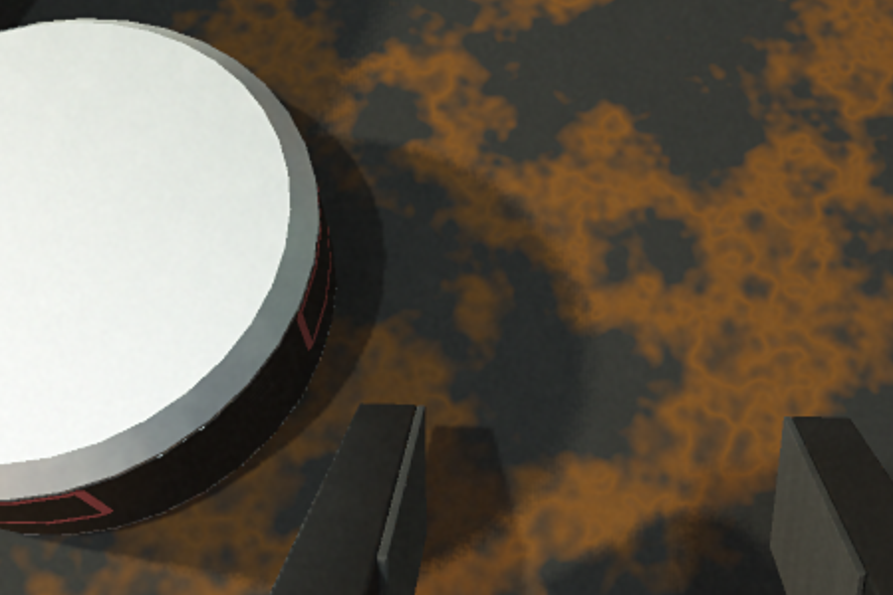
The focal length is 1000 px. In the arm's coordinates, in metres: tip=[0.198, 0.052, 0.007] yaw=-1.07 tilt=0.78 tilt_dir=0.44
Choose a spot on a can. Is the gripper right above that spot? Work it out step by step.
Can: at (94, 274)
Spot straight below the gripper: (579, 515)
Offset right in the picture ≈ -0.078 m
Offset up in the picture ≈ 0.026 m
Picture right, in the arm's axes = (cos(yaw), sin(yaw)) = (cos(-1.07), sin(-1.07)) = (0.480, -0.877)
Picture up, in the arm's axes = (-sin(yaw), cos(yaw)) = (0.877, 0.480)
Move = offset right · picture right + offset up · picture up = -0.078 · (0.480, -0.877) + 0.026 · (0.877, 0.480) = (-0.015, 0.081) m
Target = tip + move = (0.198, 0.052) + (-0.015, 0.081) = (0.183, 0.133) m
Length of the move = √((-0.015)² + 0.081²) = 0.082 m
Lined up (within 0.02 m)? 0.082 ≥ 0.02, so no
